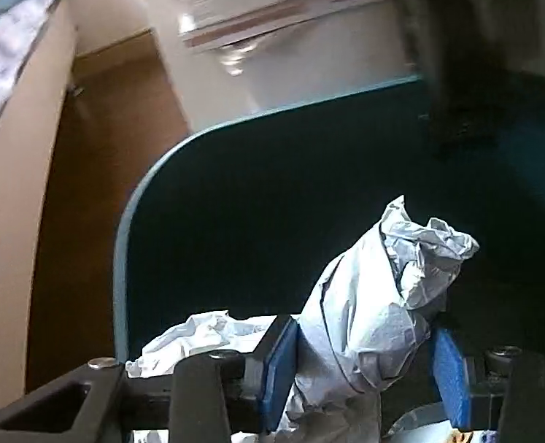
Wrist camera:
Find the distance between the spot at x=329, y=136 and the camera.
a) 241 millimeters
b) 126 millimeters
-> a
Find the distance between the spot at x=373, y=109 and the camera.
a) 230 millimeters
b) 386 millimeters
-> a
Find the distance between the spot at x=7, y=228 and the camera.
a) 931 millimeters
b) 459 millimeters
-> b
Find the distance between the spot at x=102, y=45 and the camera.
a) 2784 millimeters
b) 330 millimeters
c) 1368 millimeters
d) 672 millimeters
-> c
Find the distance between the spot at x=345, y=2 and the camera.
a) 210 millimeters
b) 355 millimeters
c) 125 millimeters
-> b
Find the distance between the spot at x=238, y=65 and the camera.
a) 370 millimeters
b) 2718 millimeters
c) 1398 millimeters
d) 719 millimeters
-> a
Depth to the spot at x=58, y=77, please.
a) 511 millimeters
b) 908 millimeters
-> b
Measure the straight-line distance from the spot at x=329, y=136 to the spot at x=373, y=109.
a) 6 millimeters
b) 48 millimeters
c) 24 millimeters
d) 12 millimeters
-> c
